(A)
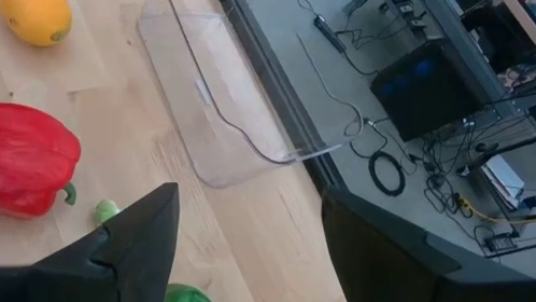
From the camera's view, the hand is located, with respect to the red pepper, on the right.
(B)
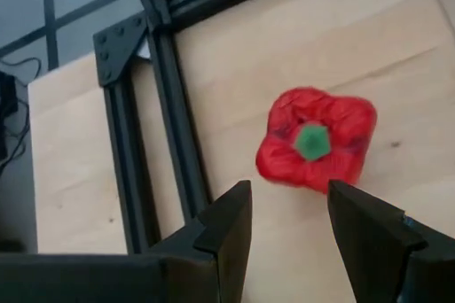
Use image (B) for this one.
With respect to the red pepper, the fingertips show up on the left side of the frame.
